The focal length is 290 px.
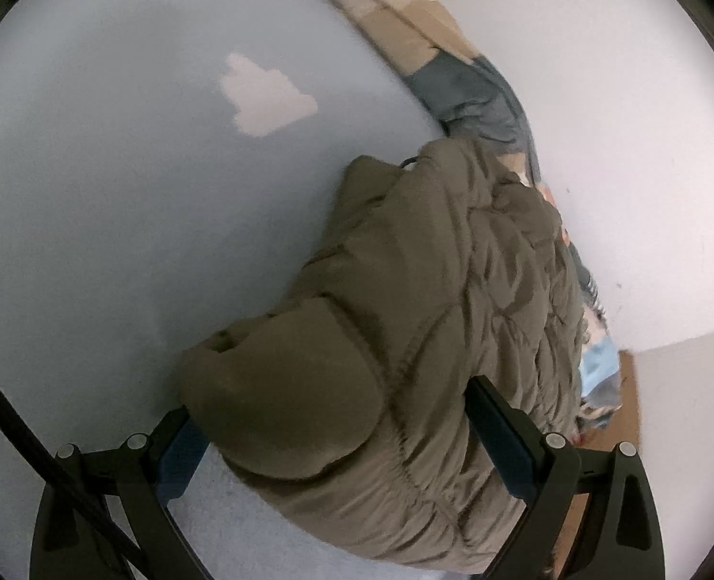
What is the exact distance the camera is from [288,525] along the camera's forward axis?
103 millimetres

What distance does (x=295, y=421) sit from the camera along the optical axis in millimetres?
68

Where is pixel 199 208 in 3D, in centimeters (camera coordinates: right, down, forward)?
(-7.0, -3.7, 11.5)

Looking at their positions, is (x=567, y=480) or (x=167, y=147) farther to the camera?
(x=167, y=147)

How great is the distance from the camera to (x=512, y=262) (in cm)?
15.8

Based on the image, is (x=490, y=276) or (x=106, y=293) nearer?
(x=106, y=293)

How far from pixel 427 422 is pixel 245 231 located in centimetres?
11.3

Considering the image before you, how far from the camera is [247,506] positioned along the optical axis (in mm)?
94

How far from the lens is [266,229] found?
14.1cm

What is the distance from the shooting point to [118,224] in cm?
8.6

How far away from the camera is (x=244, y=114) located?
14.2cm

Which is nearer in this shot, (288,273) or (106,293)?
(106,293)

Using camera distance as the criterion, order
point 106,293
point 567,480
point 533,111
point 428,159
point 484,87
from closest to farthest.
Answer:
1. point 567,480
2. point 106,293
3. point 428,159
4. point 484,87
5. point 533,111

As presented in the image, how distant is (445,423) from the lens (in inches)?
3.68

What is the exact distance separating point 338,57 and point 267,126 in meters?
0.176

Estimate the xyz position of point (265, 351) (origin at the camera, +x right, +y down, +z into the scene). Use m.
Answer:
(-0.025, 0.017, 0.075)

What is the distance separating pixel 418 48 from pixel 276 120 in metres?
0.305

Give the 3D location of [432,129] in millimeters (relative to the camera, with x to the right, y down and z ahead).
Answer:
(117, -245, 391)

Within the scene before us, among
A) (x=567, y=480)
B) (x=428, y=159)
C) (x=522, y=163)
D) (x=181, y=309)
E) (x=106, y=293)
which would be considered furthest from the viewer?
(x=522, y=163)

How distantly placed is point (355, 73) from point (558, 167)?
0.785m

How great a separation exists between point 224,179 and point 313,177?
0.063m

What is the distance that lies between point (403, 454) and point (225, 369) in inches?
2.42

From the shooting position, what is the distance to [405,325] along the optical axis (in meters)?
0.096
